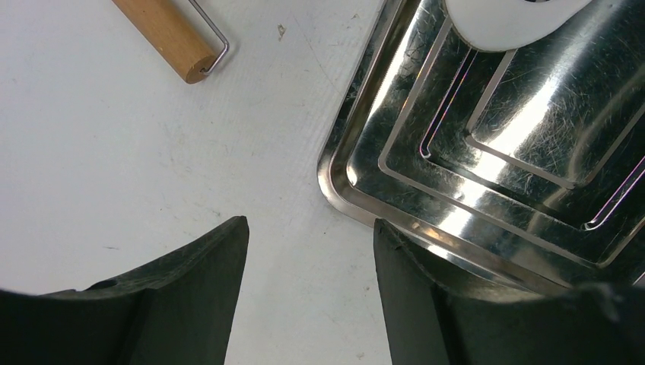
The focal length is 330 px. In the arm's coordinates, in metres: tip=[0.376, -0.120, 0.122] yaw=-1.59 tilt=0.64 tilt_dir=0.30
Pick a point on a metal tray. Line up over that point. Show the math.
Metal tray: at (484, 148)
Where the gripper would land: (349, 169)
Offset right in the image ≈ 0.095 m
Offset up in the image ≈ 0.022 m
Image right, in the arm's axes = (cos(yaw), sin(yaw)) = (cos(-1.59), sin(-1.59)) = (-0.019, -1.000)
Image up, in the arm's axes = (-sin(yaw), cos(yaw)) = (1.000, -0.019)
Move = offset right × image right + offset up × image up = 0.095 × (-0.019, -1.000) + 0.022 × (1.000, -0.019) = (0.020, -0.095) m
Target = tip + move = (0.376, -0.120) + (0.020, -0.095) = (0.396, -0.215) m
Distance to move = √(0.020² + (-0.095)²) = 0.097 m
Lined up already (within 0.02 m)? 0.097 ≥ 0.02, so no
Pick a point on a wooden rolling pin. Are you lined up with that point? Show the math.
Wooden rolling pin: at (155, 17)
Where the gripper would land: (349, 169)
Offset right in the image ≈ -0.135 m
Offset up in the image ≈ 0.108 m
Image right, in the arm's axes = (cos(yaw), sin(yaw)) = (cos(-1.59), sin(-1.59)) = (-0.019, -1.000)
Image up, in the arm's axes = (-sin(yaw), cos(yaw)) = (1.000, -0.019)
Move = offset right × image right + offset up × image up = -0.135 × (-0.019, -1.000) + 0.108 × (1.000, -0.019) = (0.111, 0.133) m
Target = tip + move = (0.376, -0.120) + (0.111, 0.133) = (0.487, 0.013) m
Distance to move = √(0.111² + 0.133²) = 0.173 m
Lined up (within 0.02 m)? 0.173 ≥ 0.02, so no
